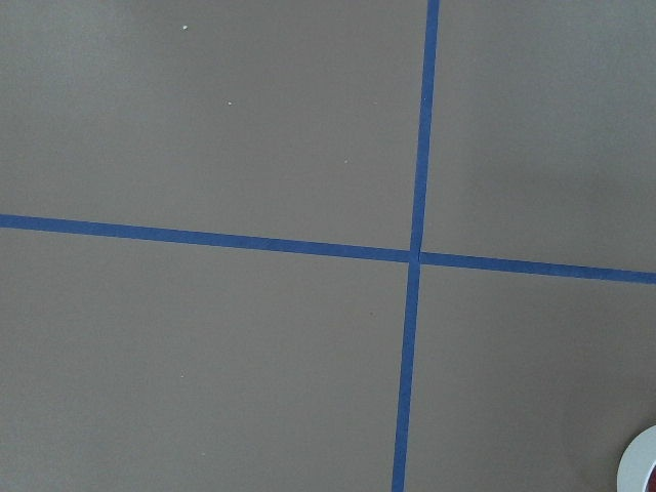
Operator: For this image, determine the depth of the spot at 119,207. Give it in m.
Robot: 0.377 metres
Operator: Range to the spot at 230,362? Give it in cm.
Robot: 37.8 centimetres
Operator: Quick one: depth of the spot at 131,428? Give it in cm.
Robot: 37.1 centimetres
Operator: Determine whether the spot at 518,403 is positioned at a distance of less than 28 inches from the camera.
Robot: yes
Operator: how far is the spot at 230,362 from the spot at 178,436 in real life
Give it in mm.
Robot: 69 millimetres
